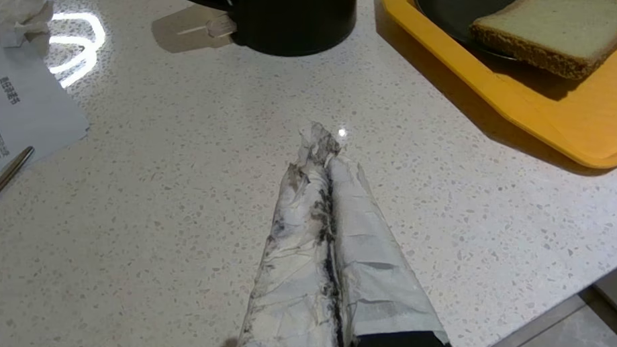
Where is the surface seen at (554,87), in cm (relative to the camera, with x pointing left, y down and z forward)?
(-22.4, -7.8, 42.1)

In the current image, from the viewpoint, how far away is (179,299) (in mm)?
295

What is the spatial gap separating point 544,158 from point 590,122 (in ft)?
0.222

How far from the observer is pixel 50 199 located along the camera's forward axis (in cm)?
35.4

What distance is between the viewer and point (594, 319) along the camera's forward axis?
3.808 feet

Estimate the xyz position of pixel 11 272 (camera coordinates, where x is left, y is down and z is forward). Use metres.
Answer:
(0.223, 0.074, 0.311)

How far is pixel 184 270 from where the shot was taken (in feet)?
1.014

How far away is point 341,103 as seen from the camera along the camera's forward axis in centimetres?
41.4

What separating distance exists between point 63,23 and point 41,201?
10.62 inches

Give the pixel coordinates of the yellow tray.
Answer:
(591, 127)

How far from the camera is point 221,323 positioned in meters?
0.283

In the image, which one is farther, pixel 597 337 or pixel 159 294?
pixel 597 337

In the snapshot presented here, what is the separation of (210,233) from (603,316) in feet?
3.994

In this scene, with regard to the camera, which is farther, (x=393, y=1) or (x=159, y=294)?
(x=393, y=1)

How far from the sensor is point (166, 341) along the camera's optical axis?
276 mm

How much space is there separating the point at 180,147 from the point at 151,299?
141mm

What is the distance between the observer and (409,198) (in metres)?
0.344

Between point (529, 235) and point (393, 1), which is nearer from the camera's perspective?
point (529, 235)
